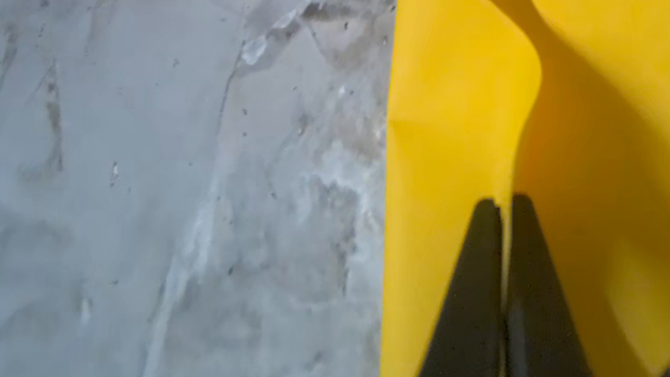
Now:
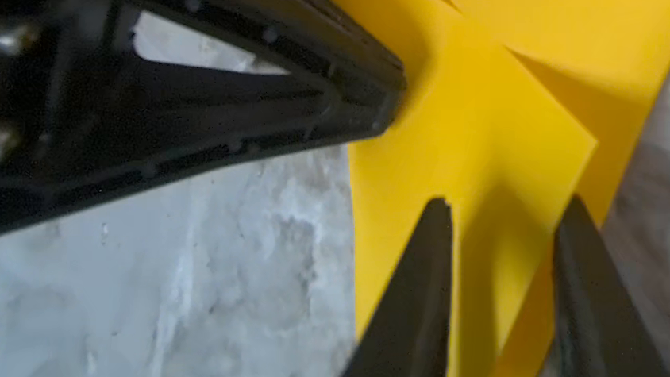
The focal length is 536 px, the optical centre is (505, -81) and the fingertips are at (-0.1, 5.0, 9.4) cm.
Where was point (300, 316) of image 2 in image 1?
[334, 290]
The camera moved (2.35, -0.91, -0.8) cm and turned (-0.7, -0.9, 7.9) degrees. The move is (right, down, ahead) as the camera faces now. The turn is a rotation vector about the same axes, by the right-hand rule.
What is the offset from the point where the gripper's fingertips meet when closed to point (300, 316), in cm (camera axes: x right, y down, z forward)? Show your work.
In image 1: (334, 290)
Lens distortion: small
With the camera's turn undone = (334, 290) rotated by (0.7, 0.9, -7.9) degrees = (396, 298)
Shift in x = 396 - 300 = 96 px
Pixels from centre = 396 - 505 = -109 px
Depth = (focal length · move right - pixels from centre · move ahead) / shift = (536 · 2.35 - (-109) · (-0.8)) / 96 = (1259.6 - 87.2) / 96 = 1172.4 / 96 = 12.2 cm
Right of the camera ≈ -4.7 cm
Down from the camera ≈ 8.5 cm
Offset = (right, down, depth) - fingertips = (-4.7, 8.5, 12.2) - (-0.1, 5.0, 9.4) = (-4.6, 3.5, 2.8) cm
Would closing now pinch that exact spot? no
